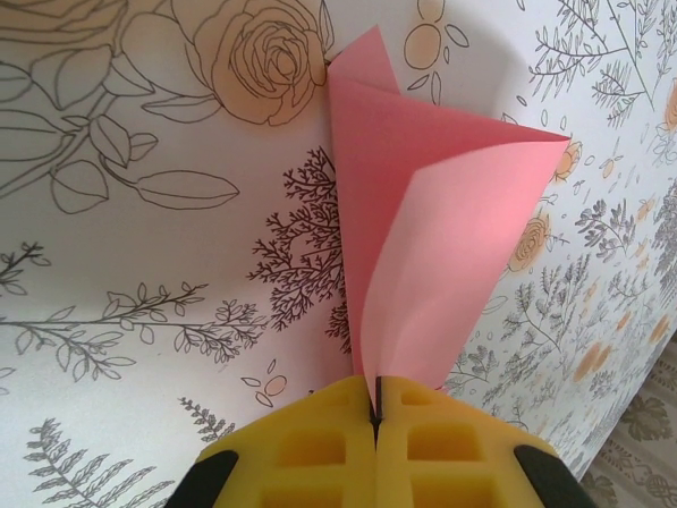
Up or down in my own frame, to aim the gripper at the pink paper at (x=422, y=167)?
In the gripper's frame, pointing straight at the pink paper at (x=422, y=167) requires the gripper to move up.

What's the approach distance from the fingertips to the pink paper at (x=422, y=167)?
Only counting the approach direction, the pink paper at (x=422, y=167) is forward of the fingertip plane by 0.030m.

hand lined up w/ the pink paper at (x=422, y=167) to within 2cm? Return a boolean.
false

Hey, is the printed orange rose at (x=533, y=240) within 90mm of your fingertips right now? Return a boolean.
false

